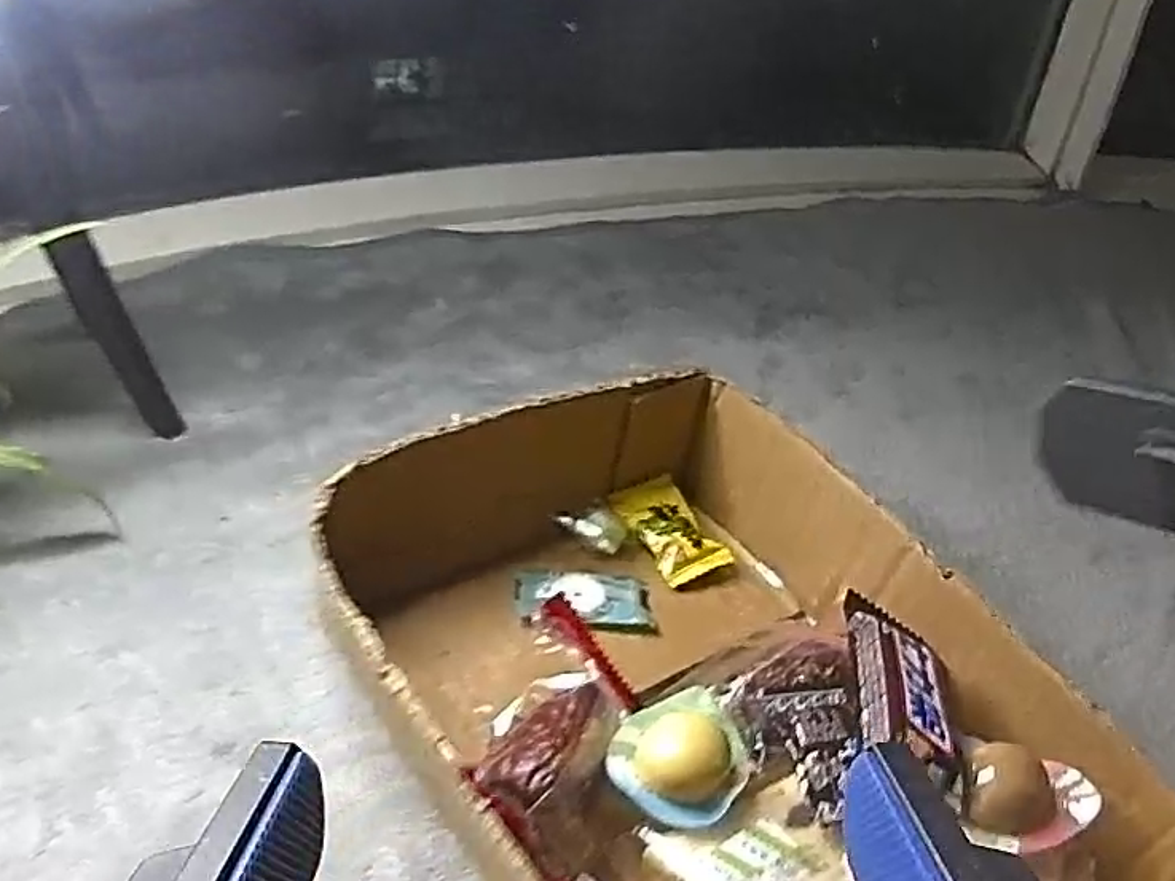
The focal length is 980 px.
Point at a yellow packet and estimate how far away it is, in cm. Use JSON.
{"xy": [660, 518], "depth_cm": 37.5}
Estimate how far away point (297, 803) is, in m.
0.107
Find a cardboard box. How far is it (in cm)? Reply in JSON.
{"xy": [429, 526], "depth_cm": 32.9}
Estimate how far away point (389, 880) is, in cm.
26.3
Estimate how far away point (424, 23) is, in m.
0.499
